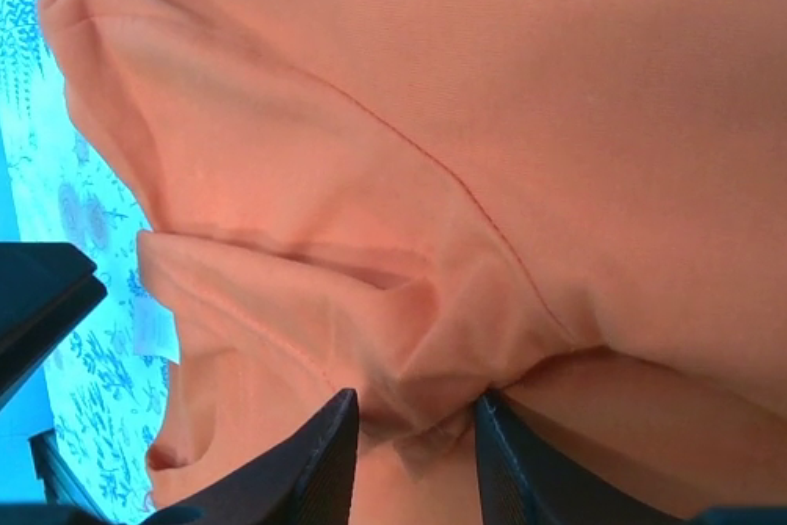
How far forward along the gripper's axis does the orange cloth at (602, 181) sit relative to the gripper's fingertips in mm? -> 11
Give me the side offset to the orange cloth at (602, 181), measured from the fingertips. In mm, please. -> right 34
How far are the gripper fingertips from the small white label at (157, 340) in mm? -> 189
